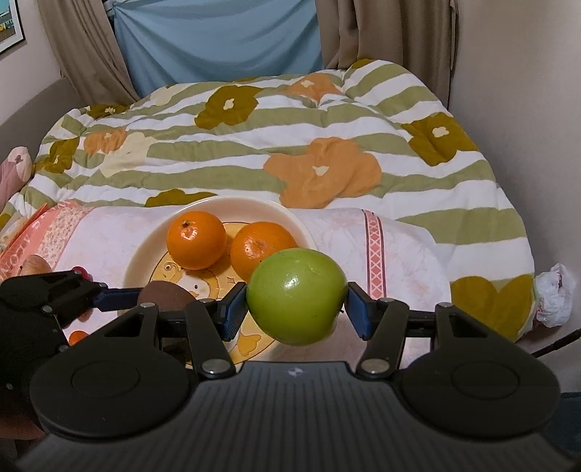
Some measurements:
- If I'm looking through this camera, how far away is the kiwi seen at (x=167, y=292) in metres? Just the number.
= 0.176
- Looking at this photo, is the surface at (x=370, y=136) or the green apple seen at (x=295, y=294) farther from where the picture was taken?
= surface at (x=370, y=136)
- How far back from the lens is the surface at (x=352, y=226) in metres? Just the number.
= 0.288
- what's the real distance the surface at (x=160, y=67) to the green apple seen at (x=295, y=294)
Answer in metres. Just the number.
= 1.674
